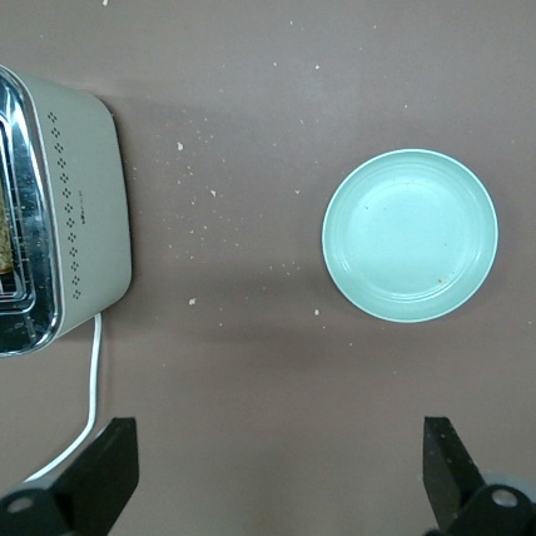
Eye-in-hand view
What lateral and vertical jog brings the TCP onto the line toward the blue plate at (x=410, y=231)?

0.123 m to the right and 0.041 m up, roughly.

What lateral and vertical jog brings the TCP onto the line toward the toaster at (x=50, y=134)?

0.213 m to the left and 0.133 m up, roughly.

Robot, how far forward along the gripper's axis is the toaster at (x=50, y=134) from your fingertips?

Roughly 0.258 m.

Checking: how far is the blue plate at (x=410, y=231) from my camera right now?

Estimated at 0.562 m.

